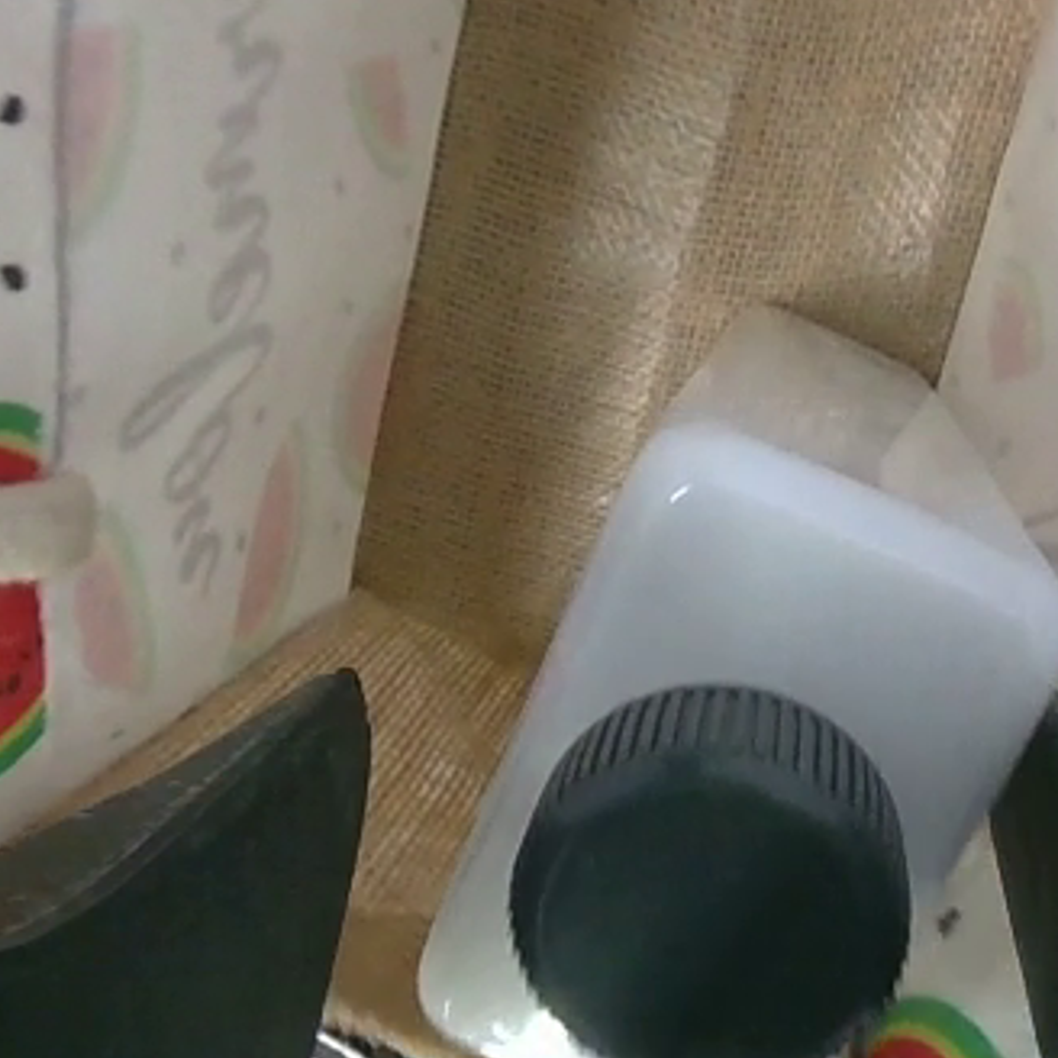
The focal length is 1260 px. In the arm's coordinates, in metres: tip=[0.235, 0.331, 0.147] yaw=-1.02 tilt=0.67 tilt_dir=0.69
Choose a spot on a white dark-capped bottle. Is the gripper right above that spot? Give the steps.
White dark-capped bottle: pixel (791, 643)
Going straight down, the gripper lands at: (671, 717)
Gap right in the image ≈ 0.014 m
Gap up in the image ≈ 0.017 m
Image right, in the arm's axes = (cos(yaw), sin(yaw)) = (cos(-1.02), sin(-1.02)) = (0.523, -0.852)
Image up, in the arm's axes = (-sin(yaw), cos(yaw)) = (0.852, 0.523)
Move = gap right * image right + gap up * image up = 0.014 * (0.523, -0.852) + 0.017 * (0.852, 0.523) = (0.022, -0.003) m
Goal = tip + move = (0.235, 0.331) + (0.022, -0.003) = (0.257, 0.328) m
Length of the move = sqrt(0.022^2 + (-0.003)^2) = 0.022 m
Lined up (within 0.02 m)? 0.022 >= 0.02, so no
